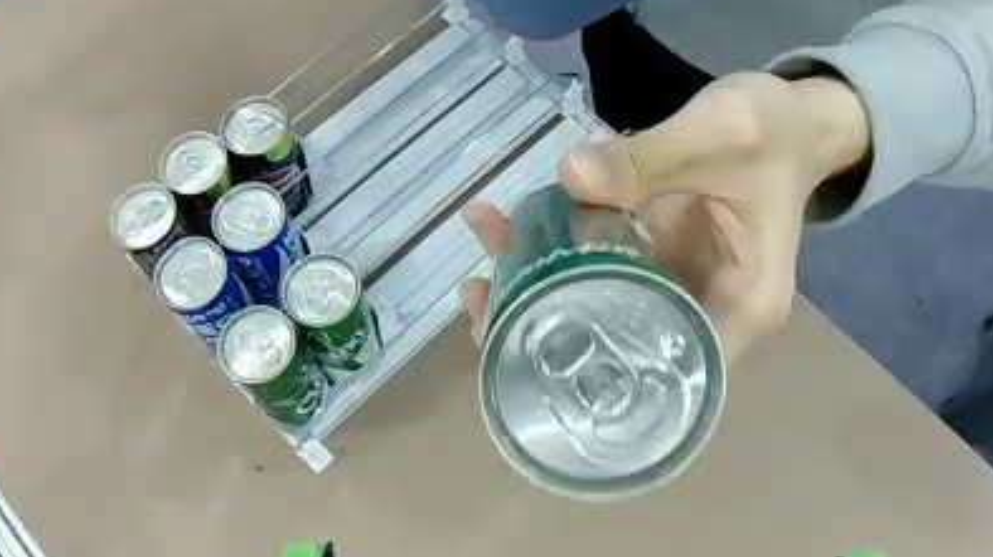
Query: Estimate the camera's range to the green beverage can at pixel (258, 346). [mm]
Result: Depth: 555 millimeters.
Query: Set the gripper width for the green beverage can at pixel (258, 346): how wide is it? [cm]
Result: Best guess: 4.4 centimeters.
